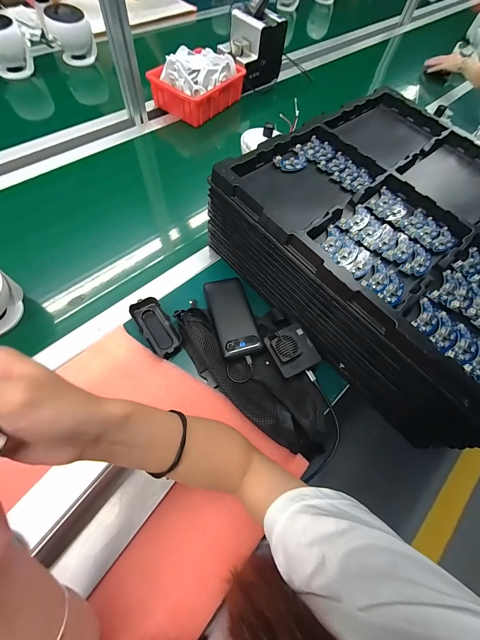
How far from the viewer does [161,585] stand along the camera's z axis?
0.32 m

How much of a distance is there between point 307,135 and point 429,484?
127.7 cm

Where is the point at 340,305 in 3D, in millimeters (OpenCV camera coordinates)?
(140, -20, 369)

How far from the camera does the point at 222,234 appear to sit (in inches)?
19.88

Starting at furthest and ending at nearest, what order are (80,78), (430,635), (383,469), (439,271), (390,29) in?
(390,29)
(383,469)
(80,78)
(439,271)
(430,635)

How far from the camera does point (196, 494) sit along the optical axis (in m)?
0.36

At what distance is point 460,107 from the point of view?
1079 millimetres

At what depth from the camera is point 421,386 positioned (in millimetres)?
344

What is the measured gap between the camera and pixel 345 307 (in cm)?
36.3

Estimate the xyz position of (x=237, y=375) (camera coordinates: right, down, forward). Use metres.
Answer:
(-0.004, 0.092, 0.441)

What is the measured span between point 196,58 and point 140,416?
0.96 m

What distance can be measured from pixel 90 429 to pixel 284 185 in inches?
17.75

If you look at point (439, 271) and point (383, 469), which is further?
point (383, 469)

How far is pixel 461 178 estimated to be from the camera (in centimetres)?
54.2

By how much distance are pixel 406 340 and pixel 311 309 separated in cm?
14.2

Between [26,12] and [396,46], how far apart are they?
1.67m

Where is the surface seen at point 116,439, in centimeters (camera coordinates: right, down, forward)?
(-9.9, 9.5, 21.1)

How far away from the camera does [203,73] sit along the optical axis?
0.72 m

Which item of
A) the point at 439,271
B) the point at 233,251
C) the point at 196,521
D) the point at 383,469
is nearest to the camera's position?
the point at 196,521

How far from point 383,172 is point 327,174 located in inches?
3.67

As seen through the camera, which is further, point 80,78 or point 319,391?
point 80,78

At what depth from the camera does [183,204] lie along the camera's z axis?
3.306 ft

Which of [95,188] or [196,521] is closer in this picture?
[196,521]
